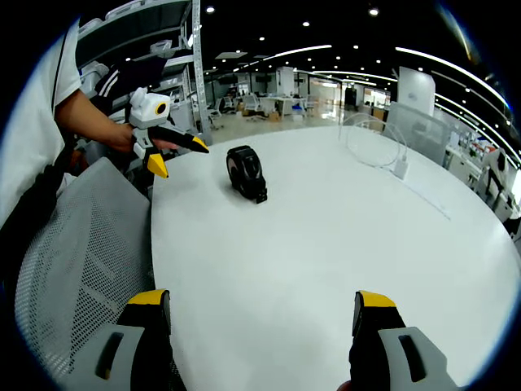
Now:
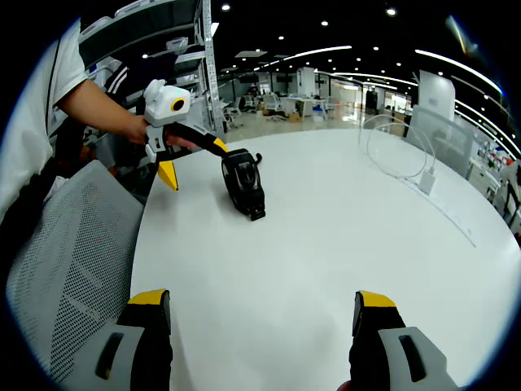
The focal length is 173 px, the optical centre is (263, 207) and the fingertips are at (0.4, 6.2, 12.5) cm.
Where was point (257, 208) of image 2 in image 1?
[261, 193]
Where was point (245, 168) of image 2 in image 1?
[251, 160]
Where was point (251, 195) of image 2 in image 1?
[255, 183]
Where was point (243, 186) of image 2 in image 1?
[249, 176]
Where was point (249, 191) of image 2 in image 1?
[253, 180]
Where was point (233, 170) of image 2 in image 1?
[240, 163]
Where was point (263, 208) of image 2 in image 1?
[265, 192]
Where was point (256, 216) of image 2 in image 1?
[260, 199]
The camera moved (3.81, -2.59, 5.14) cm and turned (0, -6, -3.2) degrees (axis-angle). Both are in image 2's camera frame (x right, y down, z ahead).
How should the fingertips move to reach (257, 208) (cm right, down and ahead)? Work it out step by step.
In image 1: (261, 193)
Lens distortion: small
With the camera's turn undone = (261, 193) rotated by (0, 6, 3.2) degrees = (280, 193)
Disparity in x = 280 − 257 = 23 px
Pixels from centre = 280 − 263 = 17 px
Depth = (focal length × move right − pixels from centre × move ahead) ÷ disparity = (173 × 3.81 − 17 × 5.14) ÷ 23 = (659.13 − 87.38) ÷ 23 = 571.75 ÷ 23 = 24.9 cm
Right of the camera = (x − centre x) × depth ÷ focal length = (257 − 263) × 24.9 ÷ 173 = -0.9 cm
Down from the camera = (y − centre y) × depth ÷ focal length = (208 − 207) × 24.9 ÷ 173 = 0.1 cm
Offset = (right, down, depth) − fingertips = (-0.9, 0.1, 24.9) − (0.4, 6.2, 12.5) = (-1.3, -6.1, 12.4) cm
Would closing now pinch that exact spot? no
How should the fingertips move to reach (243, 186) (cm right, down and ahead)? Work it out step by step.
In image 1: (249, 176)
Lens distortion: small
With the camera's turn undone = (249, 176) rotated by (0, 6, 3.2) degrees = (269, 176)
Disparity in x = 269 − 243 = 26 px
Pixels from centre = 269 − 263 = 6 px
Depth = (focal length × move right − pixels from centre × move ahead) ÷ disparity = (173 × 3.81 − 6 × 5.14) ÷ 26 = (659.13 − 30.84) ÷ 26 = 628.29 ÷ 26 = 24.2 cm
Right of the camera = (x − centre x) × depth ÷ focal length = (243 − 263) × 24.2 ÷ 173 = -2.8 cm
Down from the camera = (y − centre y) × depth ÷ focal length = (186 − 207) × 24.2 ÷ 173 = -2.9 cm
Offset = (right, down, depth) − fingertips = (-2.8, -2.9, 24.2) − (0.4, 6.2, 12.5) = (-3.2, -9.1, 11.7) cm
Would closing now pinch that exact spot? no
